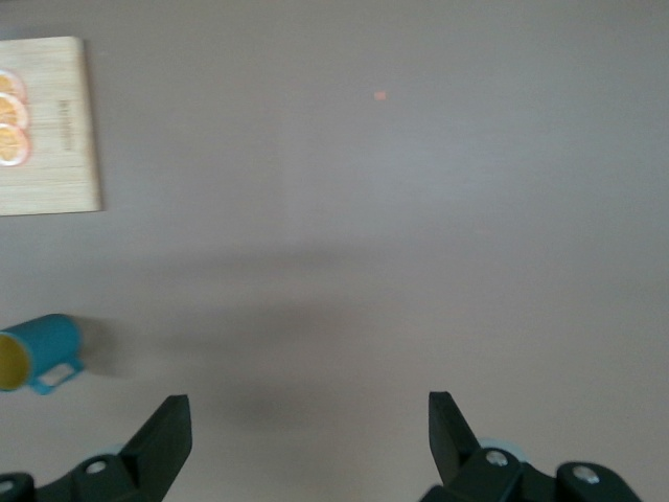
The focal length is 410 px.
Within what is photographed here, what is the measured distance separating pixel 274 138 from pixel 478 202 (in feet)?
0.955

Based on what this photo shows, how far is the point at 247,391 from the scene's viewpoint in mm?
606

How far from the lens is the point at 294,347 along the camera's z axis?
59.2 cm

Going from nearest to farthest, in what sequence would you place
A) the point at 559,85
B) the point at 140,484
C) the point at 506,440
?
the point at 140,484
the point at 559,85
the point at 506,440

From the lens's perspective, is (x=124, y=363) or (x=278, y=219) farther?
(x=124, y=363)

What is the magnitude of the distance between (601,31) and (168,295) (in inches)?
26.90

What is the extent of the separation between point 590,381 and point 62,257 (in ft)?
2.590

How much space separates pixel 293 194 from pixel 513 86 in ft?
1.064

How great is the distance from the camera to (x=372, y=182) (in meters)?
0.553

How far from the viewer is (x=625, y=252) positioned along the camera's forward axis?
1.779 ft

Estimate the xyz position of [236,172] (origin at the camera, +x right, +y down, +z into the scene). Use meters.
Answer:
(-0.140, -0.113, 0.564)

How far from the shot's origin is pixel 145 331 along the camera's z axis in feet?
1.986

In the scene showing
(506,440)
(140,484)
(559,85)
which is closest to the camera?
(140,484)

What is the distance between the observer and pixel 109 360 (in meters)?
0.616

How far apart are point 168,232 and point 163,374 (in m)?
0.218

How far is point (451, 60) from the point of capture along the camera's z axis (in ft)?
1.725

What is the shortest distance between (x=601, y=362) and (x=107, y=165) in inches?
29.73

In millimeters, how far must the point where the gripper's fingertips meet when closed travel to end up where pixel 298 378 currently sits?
454

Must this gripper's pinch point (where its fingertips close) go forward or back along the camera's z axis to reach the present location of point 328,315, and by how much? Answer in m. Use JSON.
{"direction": "forward", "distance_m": 0.418}

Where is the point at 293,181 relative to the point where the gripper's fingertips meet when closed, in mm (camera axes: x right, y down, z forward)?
(-50, -158, 397)

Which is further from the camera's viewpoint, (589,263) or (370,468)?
(370,468)

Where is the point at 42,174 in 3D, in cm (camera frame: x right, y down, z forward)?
(-41.8, -11.1, 56.8)

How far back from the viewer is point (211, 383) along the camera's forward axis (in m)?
0.609

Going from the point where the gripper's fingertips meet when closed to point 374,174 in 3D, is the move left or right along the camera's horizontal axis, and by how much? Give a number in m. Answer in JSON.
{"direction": "right", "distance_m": 0.062}

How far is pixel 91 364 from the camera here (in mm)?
619

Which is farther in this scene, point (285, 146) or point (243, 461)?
point (243, 461)

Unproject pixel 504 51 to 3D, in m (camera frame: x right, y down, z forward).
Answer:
(0.217, -0.260, 0.520)
